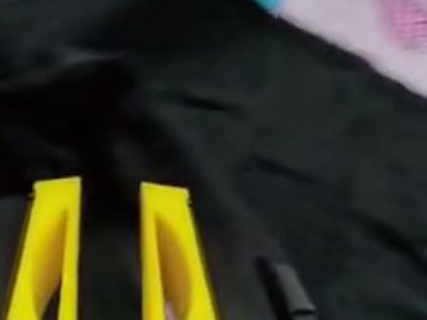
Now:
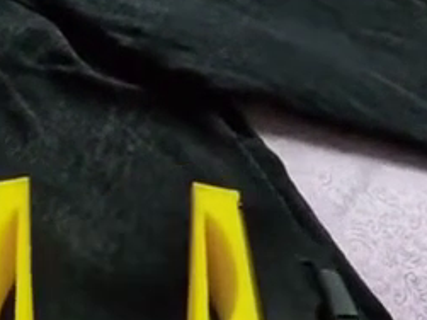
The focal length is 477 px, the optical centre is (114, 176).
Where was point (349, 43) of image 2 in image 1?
[229, 122]
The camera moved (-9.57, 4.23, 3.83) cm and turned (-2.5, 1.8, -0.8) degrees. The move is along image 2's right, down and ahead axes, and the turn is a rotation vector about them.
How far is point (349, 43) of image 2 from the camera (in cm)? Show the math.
Same point in image 1: (229, 122)
Lens distortion: too large to triangulate
Depth ≈ 32.1 cm
